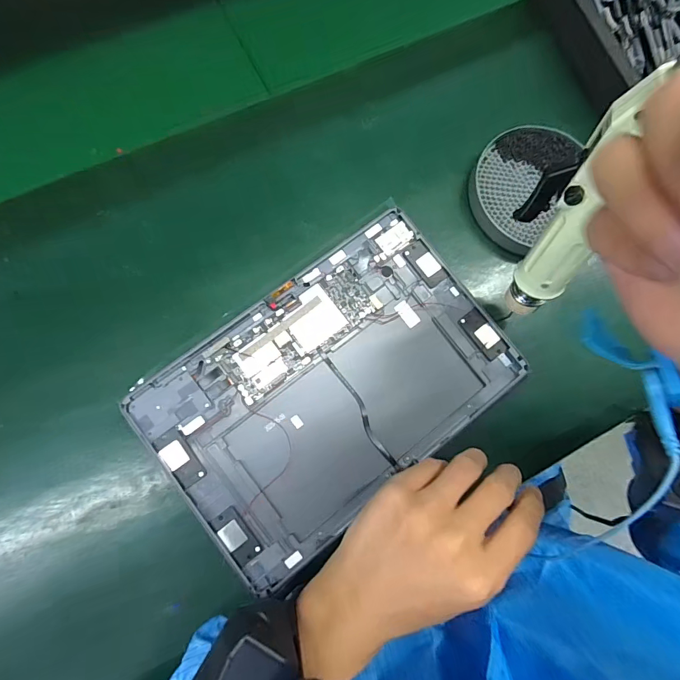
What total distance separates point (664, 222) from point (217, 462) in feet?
0.887

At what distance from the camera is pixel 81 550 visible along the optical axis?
28.4 centimetres

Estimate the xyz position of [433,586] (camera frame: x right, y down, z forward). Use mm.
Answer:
(45, 118, 194)

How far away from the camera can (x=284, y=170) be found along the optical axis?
349 mm

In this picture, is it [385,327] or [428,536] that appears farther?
[385,327]

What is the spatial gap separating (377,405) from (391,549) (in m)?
0.109

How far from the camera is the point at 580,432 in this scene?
0.992 ft

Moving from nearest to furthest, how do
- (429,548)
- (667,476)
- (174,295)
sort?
(667,476)
(429,548)
(174,295)

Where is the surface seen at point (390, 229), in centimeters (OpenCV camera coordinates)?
(4.0, -8.7, 32.0)

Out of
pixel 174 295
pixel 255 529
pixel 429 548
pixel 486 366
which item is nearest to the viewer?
pixel 429 548

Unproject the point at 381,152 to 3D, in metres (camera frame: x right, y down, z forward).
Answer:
(0.037, -0.167, 0.358)

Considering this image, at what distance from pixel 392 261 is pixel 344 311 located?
0.056 m

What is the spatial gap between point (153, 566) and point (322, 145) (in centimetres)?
35.3

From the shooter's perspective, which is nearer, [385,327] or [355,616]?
[355,616]

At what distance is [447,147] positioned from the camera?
369 mm

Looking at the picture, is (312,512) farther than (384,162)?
No

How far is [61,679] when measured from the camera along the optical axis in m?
0.276

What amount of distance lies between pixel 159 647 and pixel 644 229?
1.186 ft

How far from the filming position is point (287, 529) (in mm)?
278

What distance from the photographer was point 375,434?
0.964 ft

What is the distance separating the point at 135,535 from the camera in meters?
0.290

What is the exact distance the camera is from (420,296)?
315 mm

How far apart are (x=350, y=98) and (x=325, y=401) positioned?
0.888 ft
